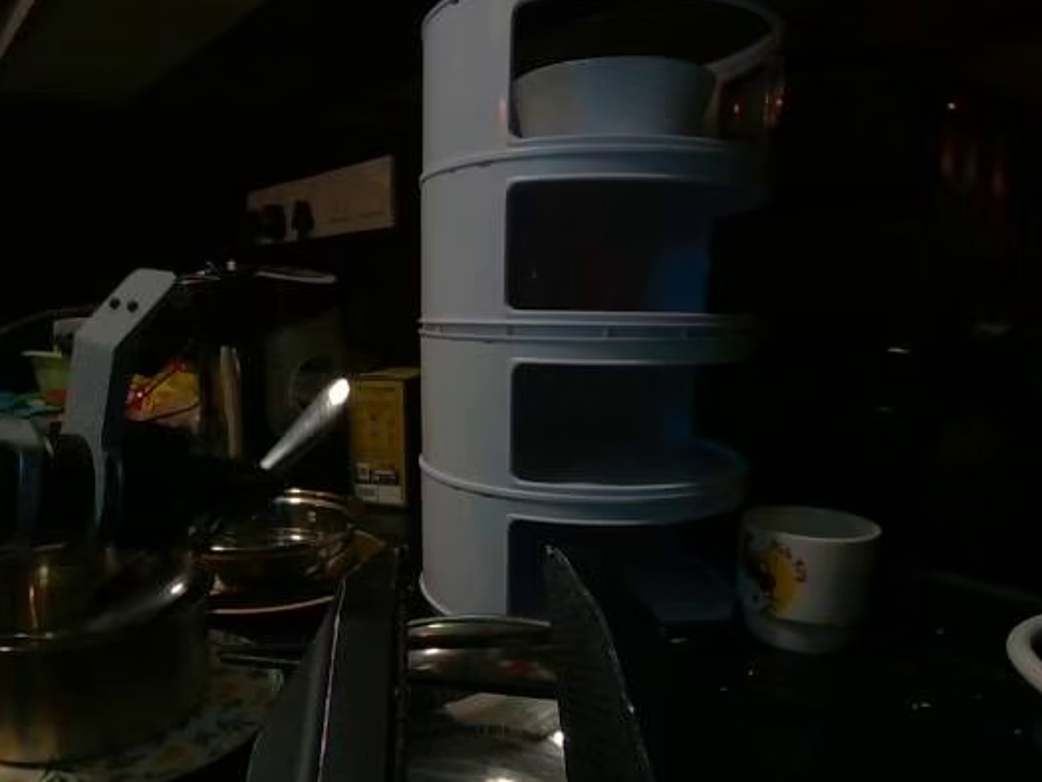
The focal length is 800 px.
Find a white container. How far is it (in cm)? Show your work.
Position in the image: (651, 96)
Edge pixels: (515, 96), (711, 96)
Span in the image = 711 - 515 = 196 px
Physical span: about 12.7 cm
Depth = focal length * physical span / span in the image = 800 * 12.7 / 196 = 51.8 cm
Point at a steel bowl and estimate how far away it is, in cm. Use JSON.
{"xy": [68, 648], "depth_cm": 37.9}
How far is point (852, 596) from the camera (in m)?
0.502
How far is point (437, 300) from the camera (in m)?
0.547
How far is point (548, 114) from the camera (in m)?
0.485
